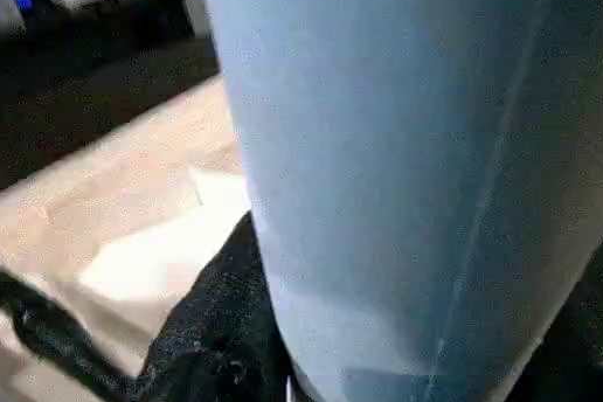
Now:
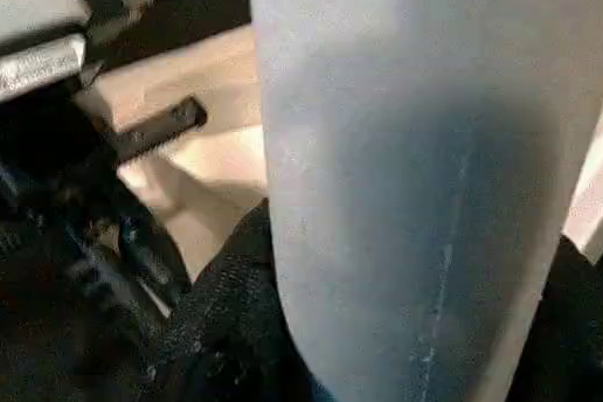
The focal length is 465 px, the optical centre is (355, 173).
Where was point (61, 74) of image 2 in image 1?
out of view
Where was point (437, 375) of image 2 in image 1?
on the gripper
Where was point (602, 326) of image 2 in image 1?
on the gripper
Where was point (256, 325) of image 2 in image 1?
on the gripper
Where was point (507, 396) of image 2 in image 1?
on the gripper
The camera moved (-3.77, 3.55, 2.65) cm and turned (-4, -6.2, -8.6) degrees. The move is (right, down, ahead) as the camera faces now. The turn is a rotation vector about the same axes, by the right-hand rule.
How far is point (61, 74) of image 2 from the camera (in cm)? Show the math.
Same point in image 1: out of view, so can't triangulate
Depth: about 15.6 cm
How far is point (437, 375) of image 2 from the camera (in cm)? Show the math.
Same point in image 1: it moves with the camera, so can't triangulate
Depth: about 6.4 cm
